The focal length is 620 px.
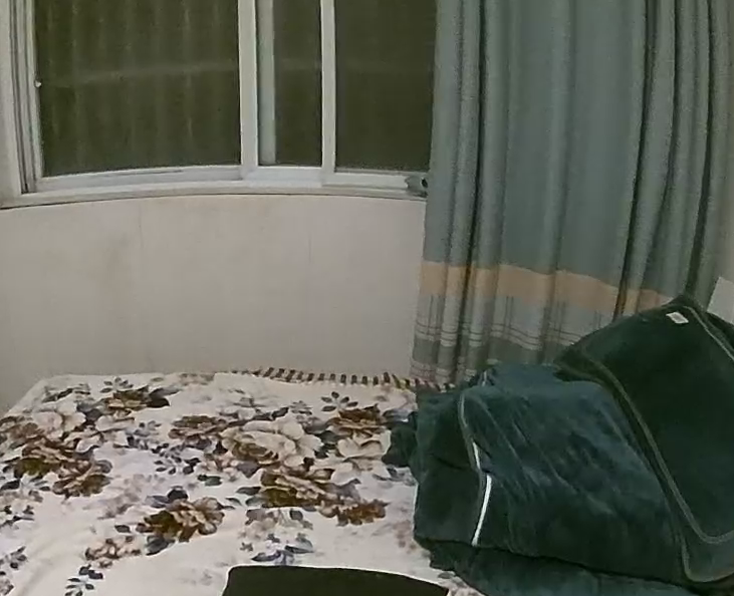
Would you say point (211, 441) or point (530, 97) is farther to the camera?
point (530, 97)

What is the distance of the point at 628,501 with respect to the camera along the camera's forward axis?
3.193 feet

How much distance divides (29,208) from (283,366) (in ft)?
3.258

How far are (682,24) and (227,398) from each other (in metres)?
1.688

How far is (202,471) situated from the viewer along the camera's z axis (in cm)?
120.5

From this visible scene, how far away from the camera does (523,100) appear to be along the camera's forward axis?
64.41 inches

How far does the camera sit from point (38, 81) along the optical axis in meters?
1.851

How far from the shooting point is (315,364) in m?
1.883

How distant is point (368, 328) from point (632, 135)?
0.986 m

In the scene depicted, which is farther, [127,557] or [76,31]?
[76,31]

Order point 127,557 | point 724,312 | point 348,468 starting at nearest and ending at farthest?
point 127,557 < point 348,468 < point 724,312

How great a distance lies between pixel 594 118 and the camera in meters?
1.622

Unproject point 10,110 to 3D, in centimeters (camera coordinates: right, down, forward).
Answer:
(-114.7, -71.8, 178.3)

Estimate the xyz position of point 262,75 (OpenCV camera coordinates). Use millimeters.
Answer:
(-292, -712, 1829)

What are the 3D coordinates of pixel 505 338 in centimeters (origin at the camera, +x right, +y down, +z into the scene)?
(41.9, 10.8, 182.9)

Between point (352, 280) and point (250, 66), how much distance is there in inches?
29.27

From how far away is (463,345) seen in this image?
5.893ft

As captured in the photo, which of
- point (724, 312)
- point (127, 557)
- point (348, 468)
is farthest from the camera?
point (724, 312)

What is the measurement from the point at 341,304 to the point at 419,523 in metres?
0.909

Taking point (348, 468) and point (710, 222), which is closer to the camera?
point (348, 468)

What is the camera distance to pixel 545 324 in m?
1.798

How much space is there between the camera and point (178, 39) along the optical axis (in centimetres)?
181.7

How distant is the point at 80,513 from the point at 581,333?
147.2 centimetres
